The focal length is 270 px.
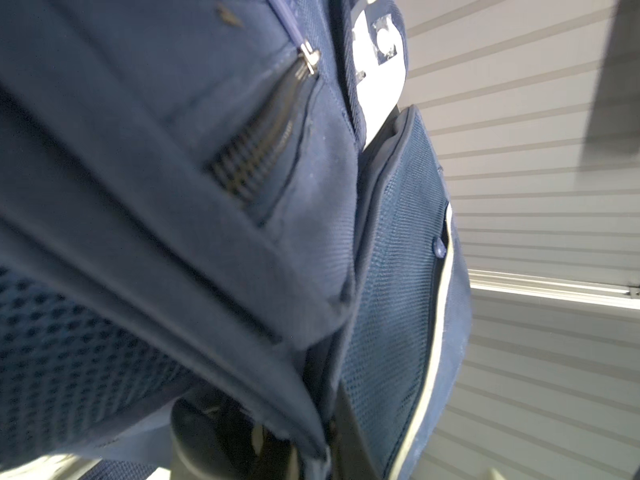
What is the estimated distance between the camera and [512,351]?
2.238ft

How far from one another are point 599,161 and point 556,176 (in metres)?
0.06

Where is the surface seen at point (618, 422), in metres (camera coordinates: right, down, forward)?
(0.577, 0.331, 0.543)

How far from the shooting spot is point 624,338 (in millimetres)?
603

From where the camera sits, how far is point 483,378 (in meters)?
0.68

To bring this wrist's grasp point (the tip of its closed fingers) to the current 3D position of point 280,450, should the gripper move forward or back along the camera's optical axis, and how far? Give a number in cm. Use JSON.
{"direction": "back", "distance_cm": 3.0}

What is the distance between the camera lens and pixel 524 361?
0.66 m

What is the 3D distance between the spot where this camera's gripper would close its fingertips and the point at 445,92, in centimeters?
50.0

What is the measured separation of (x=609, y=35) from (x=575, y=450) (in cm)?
66.9

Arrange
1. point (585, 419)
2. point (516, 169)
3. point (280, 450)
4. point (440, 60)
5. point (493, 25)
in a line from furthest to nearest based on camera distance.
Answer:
point (585, 419) → point (516, 169) → point (440, 60) → point (493, 25) → point (280, 450)

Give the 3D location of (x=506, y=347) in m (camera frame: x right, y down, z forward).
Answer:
(0.467, 0.251, 0.693)

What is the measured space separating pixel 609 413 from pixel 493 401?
193 millimetres

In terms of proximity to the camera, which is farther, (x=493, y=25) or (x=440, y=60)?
(x=440, y=60)

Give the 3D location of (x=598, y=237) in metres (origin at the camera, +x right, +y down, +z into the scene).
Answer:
(0.550, -0.006, 0.552)

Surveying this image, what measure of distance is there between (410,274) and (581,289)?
766mm

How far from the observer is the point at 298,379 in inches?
3.12

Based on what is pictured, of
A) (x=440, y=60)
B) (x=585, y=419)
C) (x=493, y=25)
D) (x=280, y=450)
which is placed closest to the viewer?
(x=280, y=450)

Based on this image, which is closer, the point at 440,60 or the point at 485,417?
the point at 440,60

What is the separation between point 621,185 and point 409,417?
1.877 ft

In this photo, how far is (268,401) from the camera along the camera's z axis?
0.07 metres

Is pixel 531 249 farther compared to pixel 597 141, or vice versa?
pixel 531 249

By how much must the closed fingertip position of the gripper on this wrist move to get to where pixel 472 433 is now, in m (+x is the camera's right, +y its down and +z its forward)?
(0.351, 0.364, 0.534)

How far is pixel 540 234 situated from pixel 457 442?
478 mm

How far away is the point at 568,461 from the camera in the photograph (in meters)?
0.54

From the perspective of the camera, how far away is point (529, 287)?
72.2cm

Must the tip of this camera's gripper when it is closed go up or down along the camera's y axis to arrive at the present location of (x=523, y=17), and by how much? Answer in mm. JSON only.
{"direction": "up", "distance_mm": 315}

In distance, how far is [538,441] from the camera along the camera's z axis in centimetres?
57.5
